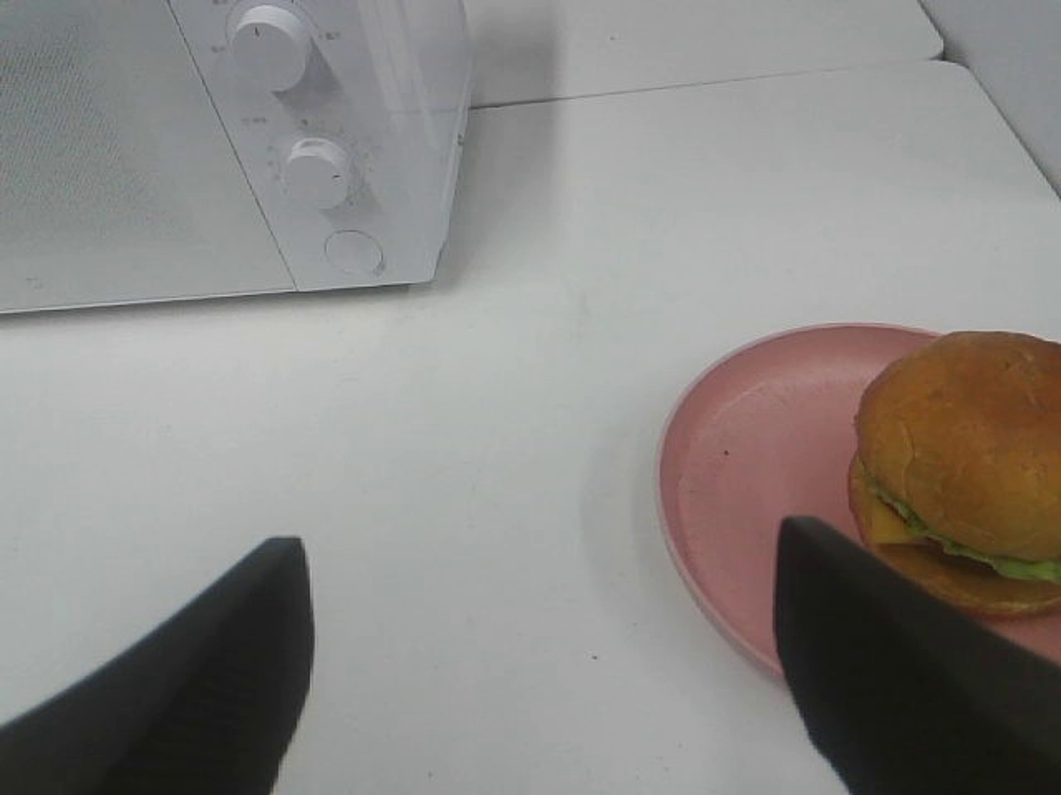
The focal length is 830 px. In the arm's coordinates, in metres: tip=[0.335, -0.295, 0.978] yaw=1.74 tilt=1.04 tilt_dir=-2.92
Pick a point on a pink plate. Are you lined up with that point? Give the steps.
Pink plate: at (746, 456)
Spot straight below the gripper: below the picture
Offset right in the picture ~ 0.098 m
Offset up in the picture ~ 0.177 m
Picture right, in the arm's axes = (cos(yaw), sin(yaw)) = (cos(1.74), sin(1.74)) = (-0.168, 0.986)
Picture up, in the arm's axes = (-sin(yaw), cos(yaw)) = (-0.986, -0.168)
Move = offset right * picture right + offset up * picture up = 0.098 * (-0.168, 0.986) + 0.177 * (-0.986, -0.168) = (-0.191, 0.067) m
Goal = tip + move = (0.335, -0.295) + (-0.191, 0.067) = (0.144, -0.228) m
Length of the move = sqrt((-0.191)**2 + 0.067**2) = 0.202 m
Lined up (within 0.02 m)? 0.202 >= 0.02, so no
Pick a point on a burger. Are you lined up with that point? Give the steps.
Burger: at (970, 466)
Spot straight below the gripper: below the picture
Offset right in the picture ~ 0.156 m
Offset up in the picture ~ 0.114 m
Picture right, in the arm's axes = (cos(yaw), sin(yaw)) = (cos(1.74), sin(1.74)) = (-0.168, 0.986)
Picture up, in the arm's axes = (-sin(yaw), cos(yaw)) = (-0.986, -0.168)
Move = offset right * picture right + offset up * picture up = 0.156 * (-0.168, 0.986) + 0.114 * (-0.986, -0.168) = (-0.139, 0.135) m
Goal = tip + move = (0.335, -0.295) + (-0.139, 0.135) = (0.196, -0.160) m
Length of the move = sqrt((-0.139)**2 + 0.135**2) = 0.194 m
Lined up (within 0.02 m)? 0.194 >= 0.02, so no
